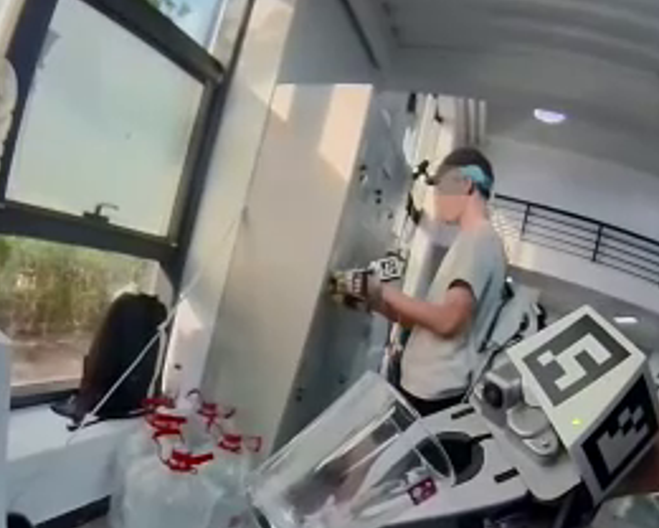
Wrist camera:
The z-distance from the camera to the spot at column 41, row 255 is 1.140 m.
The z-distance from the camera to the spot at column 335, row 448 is 0.216 m.
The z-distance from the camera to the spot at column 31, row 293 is 1.122 m.
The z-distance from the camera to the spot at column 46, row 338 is 1.201 m.
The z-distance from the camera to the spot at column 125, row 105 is 1.282 m.
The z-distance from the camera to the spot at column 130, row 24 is 1.194 m.
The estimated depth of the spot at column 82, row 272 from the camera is 1.324 m.
